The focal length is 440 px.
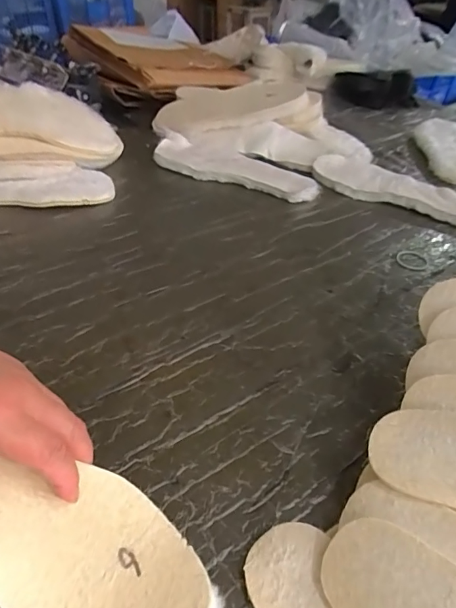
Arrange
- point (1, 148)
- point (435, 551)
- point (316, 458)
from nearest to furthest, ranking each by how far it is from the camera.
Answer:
point (435, 551) → point (316, 458) → point (1, 148)

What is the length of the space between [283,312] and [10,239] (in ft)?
1.174

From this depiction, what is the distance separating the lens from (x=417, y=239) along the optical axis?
632 mm

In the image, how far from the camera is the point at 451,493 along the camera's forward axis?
276 millimetres

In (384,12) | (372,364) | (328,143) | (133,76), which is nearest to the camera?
(372,364)

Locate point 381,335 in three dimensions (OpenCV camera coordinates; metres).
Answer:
(0.167, 0.035, 0.476)

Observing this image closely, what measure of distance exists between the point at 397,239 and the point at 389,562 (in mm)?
470

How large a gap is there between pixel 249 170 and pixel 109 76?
463 mm

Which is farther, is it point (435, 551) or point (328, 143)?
point (328, 143)

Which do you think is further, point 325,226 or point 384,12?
point 384,12

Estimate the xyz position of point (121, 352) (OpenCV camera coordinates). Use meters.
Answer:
(-0.105, 0.048, 0.439)

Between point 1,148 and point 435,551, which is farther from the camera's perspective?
point 1,148

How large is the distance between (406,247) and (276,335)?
271 millimetres

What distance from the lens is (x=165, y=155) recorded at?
762 mm

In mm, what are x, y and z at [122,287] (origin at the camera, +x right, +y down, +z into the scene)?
(-122, -19, 519)

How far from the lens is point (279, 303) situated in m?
0.511

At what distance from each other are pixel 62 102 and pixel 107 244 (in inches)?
10.14

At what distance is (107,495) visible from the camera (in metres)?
0.290

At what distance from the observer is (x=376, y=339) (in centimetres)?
47.1

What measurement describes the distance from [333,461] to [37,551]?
0.220 metres

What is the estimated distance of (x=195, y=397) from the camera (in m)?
0.399

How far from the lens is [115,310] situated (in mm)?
483

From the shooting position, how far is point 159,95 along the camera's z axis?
0.917m
